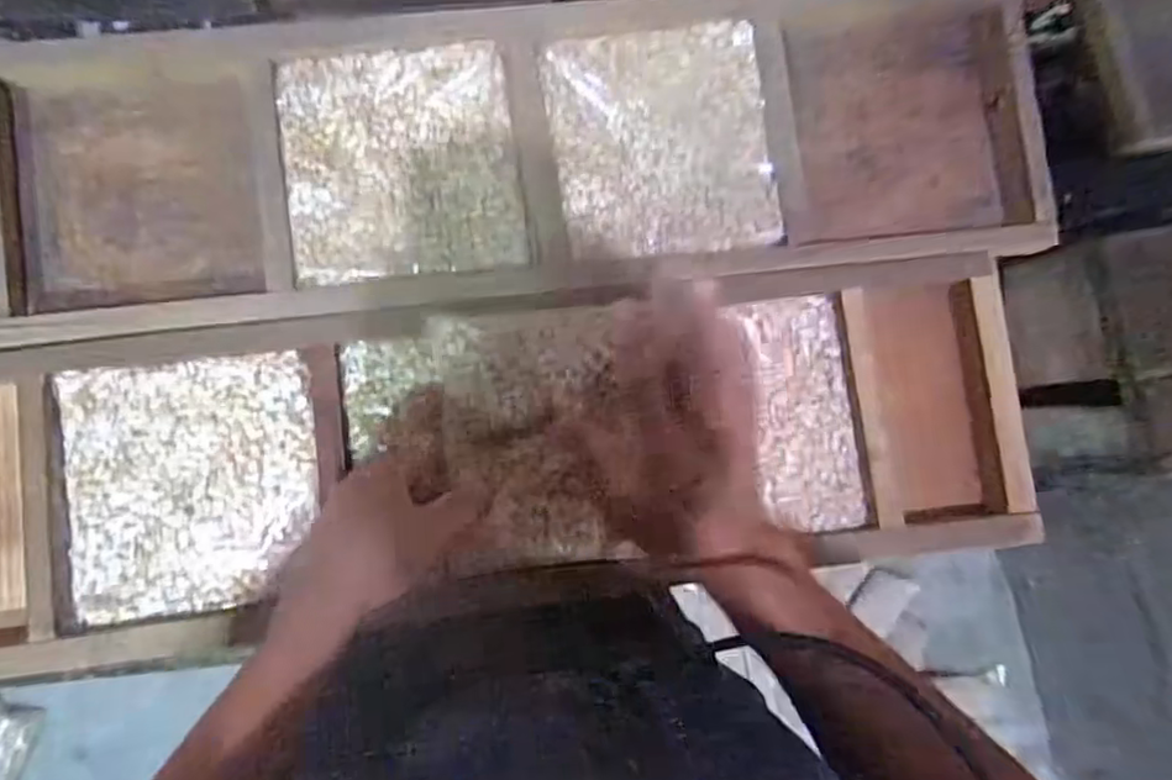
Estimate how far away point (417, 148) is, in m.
0.551
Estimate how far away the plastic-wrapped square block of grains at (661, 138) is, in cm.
57.6
